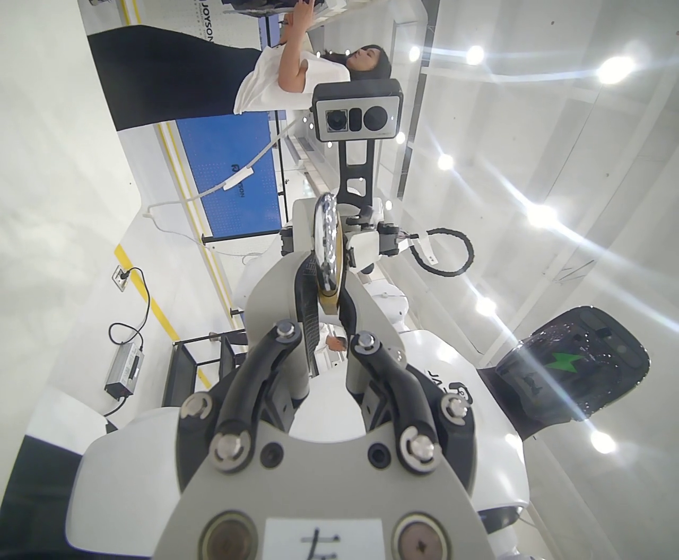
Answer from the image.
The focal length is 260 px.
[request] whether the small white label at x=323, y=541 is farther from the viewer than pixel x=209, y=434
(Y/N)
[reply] N.
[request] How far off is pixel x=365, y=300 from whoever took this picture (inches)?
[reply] 4 in.
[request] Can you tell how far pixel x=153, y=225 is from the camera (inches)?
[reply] 83 in.
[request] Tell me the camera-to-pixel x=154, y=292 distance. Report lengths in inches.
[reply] 76 in.
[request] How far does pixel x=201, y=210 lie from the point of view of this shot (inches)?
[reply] 124 in.
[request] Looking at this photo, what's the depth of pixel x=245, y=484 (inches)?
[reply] 2 in.
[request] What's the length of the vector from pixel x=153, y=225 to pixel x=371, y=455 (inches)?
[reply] 103 in.
